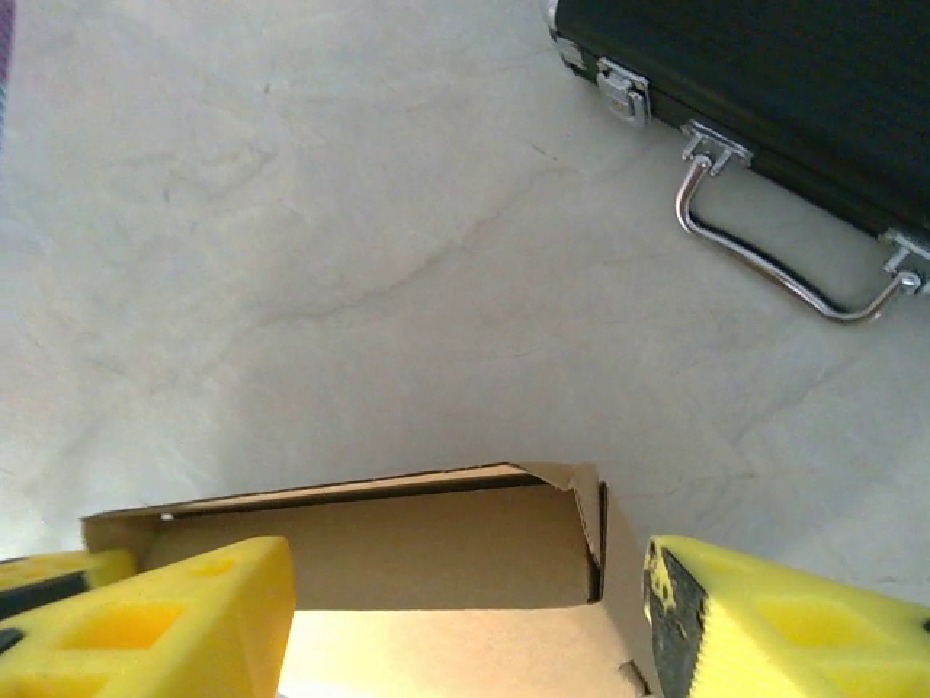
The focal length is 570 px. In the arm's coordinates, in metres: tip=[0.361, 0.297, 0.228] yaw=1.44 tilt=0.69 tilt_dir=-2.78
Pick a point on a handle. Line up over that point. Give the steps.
Handle: at (765, 266)
Spot straight below the gripper: (574, 502)
Offset right in the image ≈ 0.070 m
Offset up in the image ≈ 0.095 m
Image right, in the arm's axes = (cos(yaw), sin(yaw)) = (cos(1.44), sin(1.44)) = (0.130, 0.991)
Image up, in the arm's axes = (-sin(yaw), cos(yaw)) = (-0.991, 0.130)
Move = offset right * image right + offset up * image up = 0.070 * (0.130, 0.991) + 0.095 * (-0.991, 0.130) = (-0.085, 0.082) m
Goal = tip + move = (0.361, 0.297) + (-0.085, 0.082) = (0.276, 0.379) m
Distance to move = sqrt((-0.085)^2 + 0.082^2) = 0.118 m
Lined up before the move (within 0.02 m)? 0.118 >= 0.02, so no
